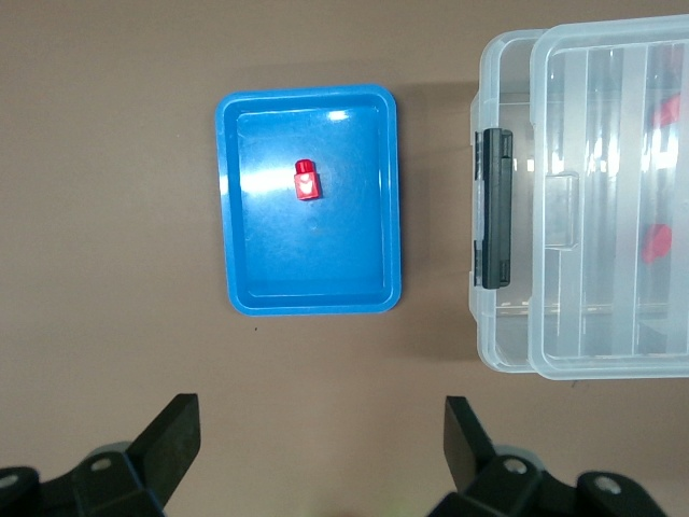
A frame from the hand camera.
The blue tray: how wide?
Answer: About 10.4 inches, judging by the image.
Out of the black latch and the blue tray, which is closer in?
Answer: The black latch is closest.
